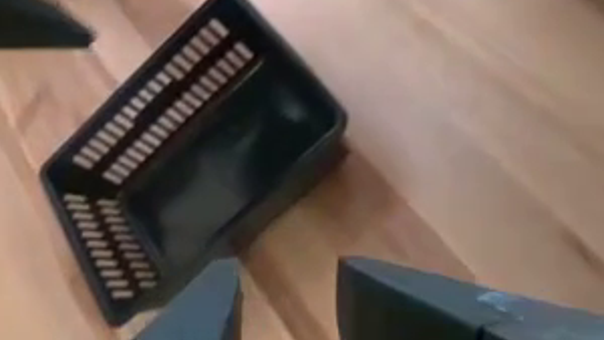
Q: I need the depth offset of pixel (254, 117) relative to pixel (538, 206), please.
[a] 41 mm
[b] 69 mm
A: b
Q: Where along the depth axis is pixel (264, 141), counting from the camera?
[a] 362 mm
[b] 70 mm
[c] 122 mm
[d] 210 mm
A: a
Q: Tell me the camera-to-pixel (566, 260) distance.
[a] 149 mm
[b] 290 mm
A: b
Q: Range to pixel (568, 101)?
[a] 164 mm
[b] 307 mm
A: b
